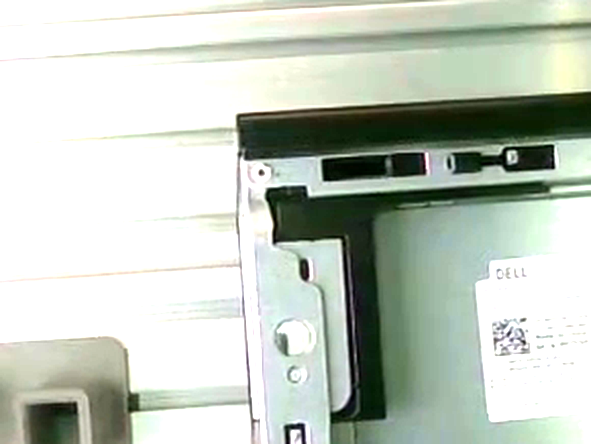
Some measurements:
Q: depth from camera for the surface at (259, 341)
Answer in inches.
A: The range from the camera to the surface at (259, 341) is 7.8 inches.
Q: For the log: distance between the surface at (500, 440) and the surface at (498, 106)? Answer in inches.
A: The actual distance between the surface at (500, 440) and the surface at (498, 106) is close to 3.5 inches.
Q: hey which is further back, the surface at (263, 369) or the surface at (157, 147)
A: Of the pair the surface at (263, 369) and the surface at (157, 147), the one farther out is the surface at (157, 147).
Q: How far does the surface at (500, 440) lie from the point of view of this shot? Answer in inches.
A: The surface at (500, 440) is at a depth of 8.4 inches.
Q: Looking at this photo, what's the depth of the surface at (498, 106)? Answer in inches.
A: The surface at (498, 106) has a depth from the camera of 8.3 inches.
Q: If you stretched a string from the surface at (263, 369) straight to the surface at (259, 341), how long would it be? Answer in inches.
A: The actual distance between the surface at (263, 369) and the surface at (259, 341) is close to 0.3 inches.
